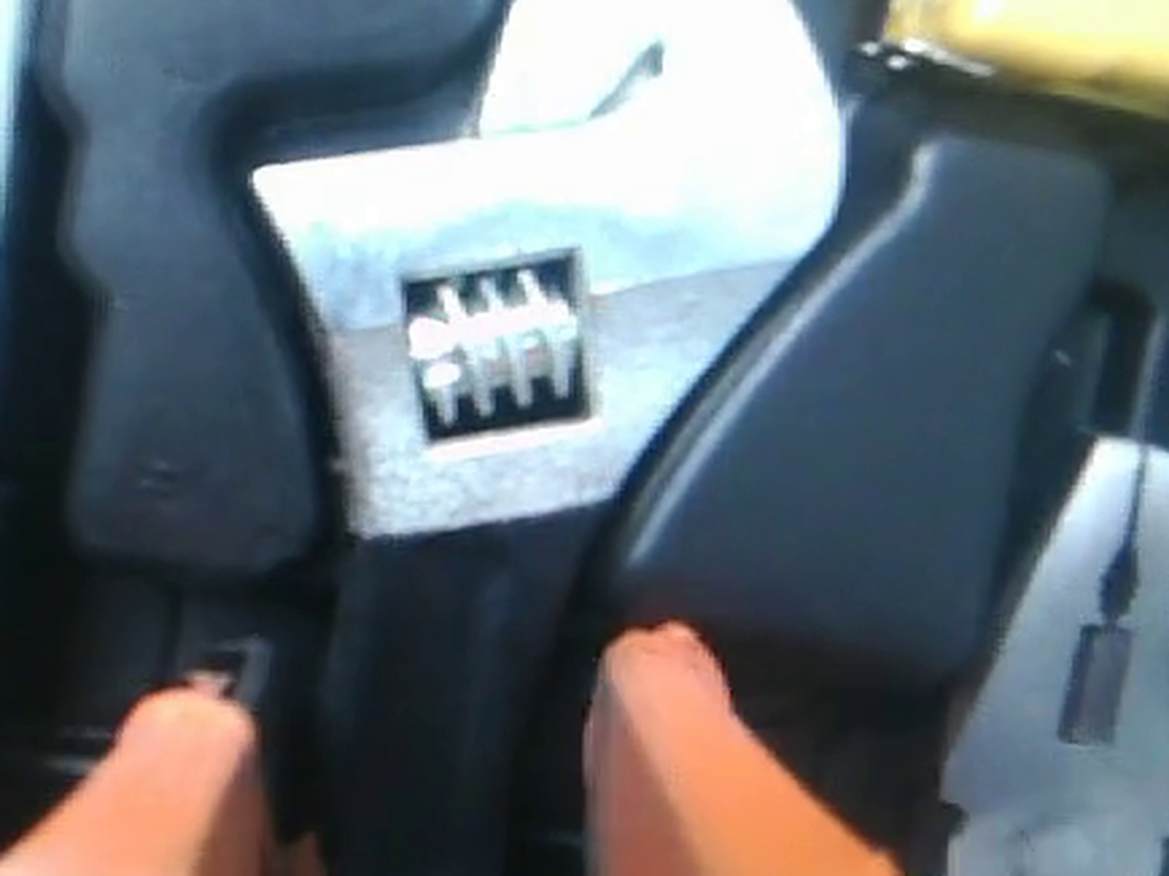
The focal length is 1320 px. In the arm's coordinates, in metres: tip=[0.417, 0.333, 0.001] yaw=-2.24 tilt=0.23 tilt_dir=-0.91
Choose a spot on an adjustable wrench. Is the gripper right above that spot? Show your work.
Adjustable wrench: pixel (480, 335)
Spot straight below the gripper: (442, 732)
Error right in the picture: about 0.001 m
Error up in the picture: about 0.037 m
Picture right, in the arm's axes = (cos(yaw), sin(yaw)) = (cos(-2.24), sin(-2.24)) = (-0.620, -0.784)
Picture up, in the arm's axes = (-sin(yaw), cos(yaw)) = (0.784, -0.620)
Move = error right * picture right + error up * picture up = 0.001 * (-0.620, -0.784) + 0.037 * (0.784, -0.620) = (0.028, -0.024) m
Target = tip + move = (0.417, 0.333) + (0.028, -0.024) = (0.445, 0.309) m
Distance to move = sqrt(0.028^2 + (-0.024)^2) = 0.037 m
Lined up (within 0.02 m)? 0.037 >= 0.02, so no
